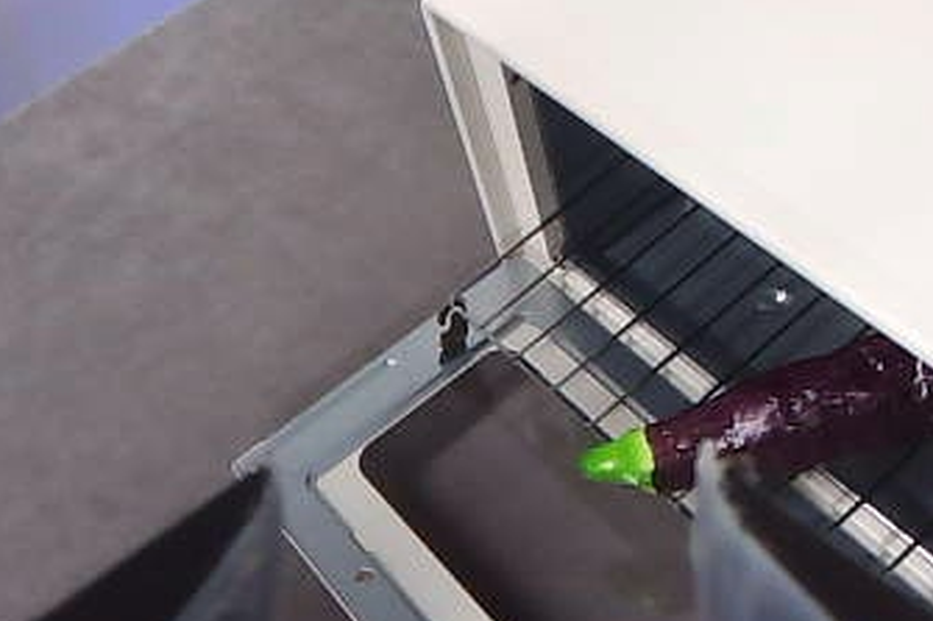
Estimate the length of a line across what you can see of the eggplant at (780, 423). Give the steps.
Actual size: about 3.9 cm
Endpoints: (765, 370), (795, 477)
Size in the image = sqrt((795 - 765)^2 + (477 - 370)^2) = 111 px
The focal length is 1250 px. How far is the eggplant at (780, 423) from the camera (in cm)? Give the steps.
Depth = focal length * actual size / size in the image = 1250 * 3.9 / 111 = 43.9 cm
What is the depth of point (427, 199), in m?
0.672
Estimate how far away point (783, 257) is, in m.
0.364
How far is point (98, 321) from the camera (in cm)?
65.9
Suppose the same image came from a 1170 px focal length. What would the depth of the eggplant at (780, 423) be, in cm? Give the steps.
Depth = focal length * actual size / size in the image = 1170 * 3.9 / 111 = 41.1 cm
